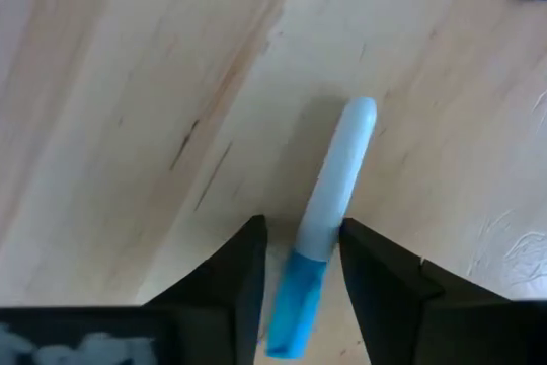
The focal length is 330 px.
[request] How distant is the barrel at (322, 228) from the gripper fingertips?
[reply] 2.1 cm from the fingertips.
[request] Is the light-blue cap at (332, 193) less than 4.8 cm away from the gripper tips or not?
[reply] Yes.
